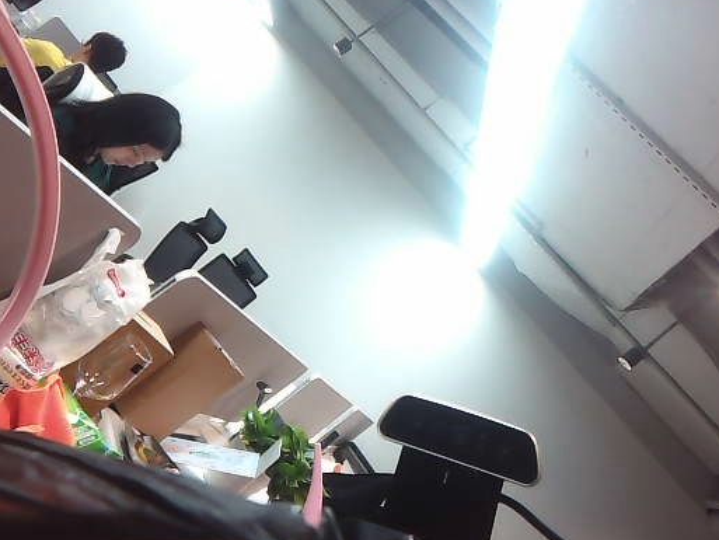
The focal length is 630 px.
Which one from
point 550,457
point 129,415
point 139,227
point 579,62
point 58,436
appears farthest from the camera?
point 550,457

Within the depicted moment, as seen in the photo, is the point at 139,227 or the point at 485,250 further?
the point at 485,250

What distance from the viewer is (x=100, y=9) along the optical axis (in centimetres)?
530.3

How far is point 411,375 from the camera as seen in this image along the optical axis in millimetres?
4986

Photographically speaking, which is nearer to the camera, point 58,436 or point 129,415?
point 58,436

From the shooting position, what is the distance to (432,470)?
287 mm

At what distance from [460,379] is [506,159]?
1.86 m

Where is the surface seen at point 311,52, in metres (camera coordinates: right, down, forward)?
(-0.449, -2.054, 6.061)

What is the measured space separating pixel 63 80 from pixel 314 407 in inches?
67.69

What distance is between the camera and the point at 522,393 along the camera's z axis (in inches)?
196.69

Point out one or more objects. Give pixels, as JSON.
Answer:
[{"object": "ring lid", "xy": [51, 178]}]

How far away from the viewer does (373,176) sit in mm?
5608

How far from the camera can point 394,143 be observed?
572.9 cm

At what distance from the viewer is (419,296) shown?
5217 millimetres

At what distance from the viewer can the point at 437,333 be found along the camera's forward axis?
5117 mm

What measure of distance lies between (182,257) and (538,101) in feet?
7.17

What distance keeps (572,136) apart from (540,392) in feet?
7.82

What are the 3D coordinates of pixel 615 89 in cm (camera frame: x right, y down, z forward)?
(114.2, -80.5, 283.7)
